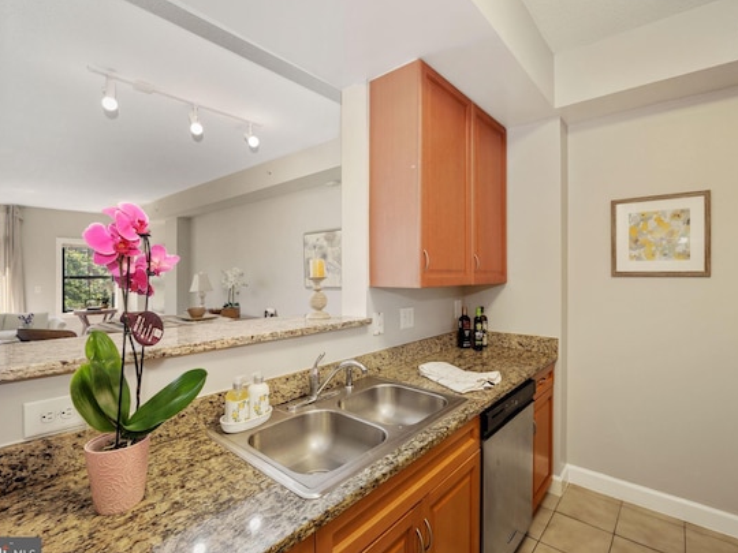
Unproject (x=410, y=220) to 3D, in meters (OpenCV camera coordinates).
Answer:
(0.20, -0.26, 1.66)

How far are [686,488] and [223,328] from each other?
2.61 meters

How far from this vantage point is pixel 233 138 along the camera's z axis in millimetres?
3575

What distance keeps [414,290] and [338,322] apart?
658 millimetres

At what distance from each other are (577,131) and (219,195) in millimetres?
4391

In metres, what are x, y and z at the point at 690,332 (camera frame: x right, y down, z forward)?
(1.80, 0.31, 1.93)

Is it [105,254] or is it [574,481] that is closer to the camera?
[105,254]

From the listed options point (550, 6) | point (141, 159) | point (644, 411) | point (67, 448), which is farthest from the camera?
point (141, 159)

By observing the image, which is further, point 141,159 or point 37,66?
point 141,159

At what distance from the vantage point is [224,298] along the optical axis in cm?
576

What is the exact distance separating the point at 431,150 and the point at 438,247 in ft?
1.51

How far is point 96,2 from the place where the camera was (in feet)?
5.78

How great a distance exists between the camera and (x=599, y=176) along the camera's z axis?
2.19 m

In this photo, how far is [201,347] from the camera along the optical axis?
121cm

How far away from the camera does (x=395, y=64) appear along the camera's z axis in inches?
66.6

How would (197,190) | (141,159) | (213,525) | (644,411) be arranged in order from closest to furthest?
1. (213,525)
2. (644,411)
3. (141,159)
4. (197,190)

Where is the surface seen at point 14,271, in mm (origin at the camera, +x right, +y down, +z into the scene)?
(-5812, -90, 6191)

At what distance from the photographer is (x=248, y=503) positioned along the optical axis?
84 cm

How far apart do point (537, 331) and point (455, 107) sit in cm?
144

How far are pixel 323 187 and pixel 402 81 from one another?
266 centimetres

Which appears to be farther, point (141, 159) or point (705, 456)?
point (141, 159)

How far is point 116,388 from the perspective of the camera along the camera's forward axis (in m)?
0.85

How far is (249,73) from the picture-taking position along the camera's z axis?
2414mm
